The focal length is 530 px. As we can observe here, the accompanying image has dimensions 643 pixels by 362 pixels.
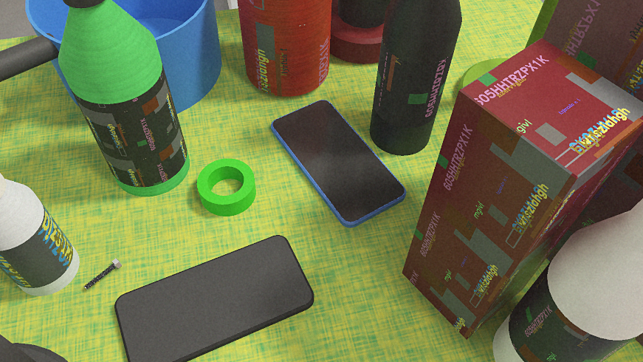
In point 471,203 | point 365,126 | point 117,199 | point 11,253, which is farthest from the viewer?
point 365,126

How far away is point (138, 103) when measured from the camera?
39.3 cm

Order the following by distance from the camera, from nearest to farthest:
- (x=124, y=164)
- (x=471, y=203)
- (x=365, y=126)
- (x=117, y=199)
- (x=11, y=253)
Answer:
(x=471, y=203)
(x=11, y=253)
(x=124, y=164)
(x=117, y=199)
(x=365, y=126)

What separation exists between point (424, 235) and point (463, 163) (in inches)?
3.61

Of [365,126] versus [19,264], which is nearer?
[19,264]

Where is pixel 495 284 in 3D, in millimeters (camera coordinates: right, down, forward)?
(110, 65, 337)

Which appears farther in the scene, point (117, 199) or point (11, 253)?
point (117, 199)

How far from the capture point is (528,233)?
28.6cm

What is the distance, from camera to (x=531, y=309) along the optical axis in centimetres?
33.4

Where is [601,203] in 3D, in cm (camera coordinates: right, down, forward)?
(19.5, 1.6, 37.3)

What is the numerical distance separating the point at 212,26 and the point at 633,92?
0.371 m

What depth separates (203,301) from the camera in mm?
413

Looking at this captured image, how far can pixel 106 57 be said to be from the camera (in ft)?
1.189

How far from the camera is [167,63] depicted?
487 millimetres

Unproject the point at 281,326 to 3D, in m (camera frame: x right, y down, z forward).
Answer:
(-0.031, 0.112, 0.411)

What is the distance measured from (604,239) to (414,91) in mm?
214

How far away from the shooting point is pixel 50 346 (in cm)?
39.9

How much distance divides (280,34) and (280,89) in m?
0.068

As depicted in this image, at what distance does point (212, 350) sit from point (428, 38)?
284 mm

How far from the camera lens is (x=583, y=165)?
24.4cm

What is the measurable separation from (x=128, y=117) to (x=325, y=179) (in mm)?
178

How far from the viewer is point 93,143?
515mm
